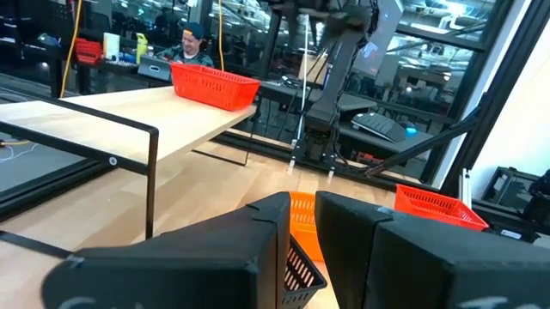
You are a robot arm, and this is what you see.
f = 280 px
[request] Which is further into the scene, the point at 443,22 or the point at 484,209?
[reply] The point at 443,22
[request] Tell me which of the point at 407,105 and the point at 224,78 sits nearer to the lens.
[reply] The point at 224,78
[request] Tell me how far into the scene the point at 69,50 sits, measured from the camera.
[reply] Approximately 222 cm
[request] Need depth of the point at 245,218 from the camera.
[reply] Approximately 7 cm
